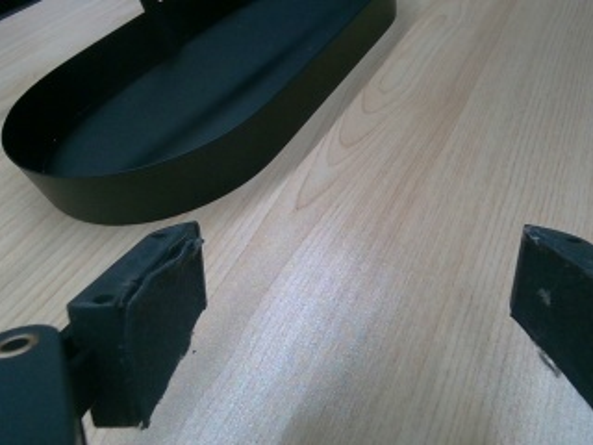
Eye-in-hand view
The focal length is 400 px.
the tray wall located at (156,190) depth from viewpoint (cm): 18
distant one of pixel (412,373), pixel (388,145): pixel (388,145)
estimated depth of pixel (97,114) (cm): 26
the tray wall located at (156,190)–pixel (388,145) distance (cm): 11
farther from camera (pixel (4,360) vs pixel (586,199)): pixel (586,199)
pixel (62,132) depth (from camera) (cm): 25
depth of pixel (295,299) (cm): 15
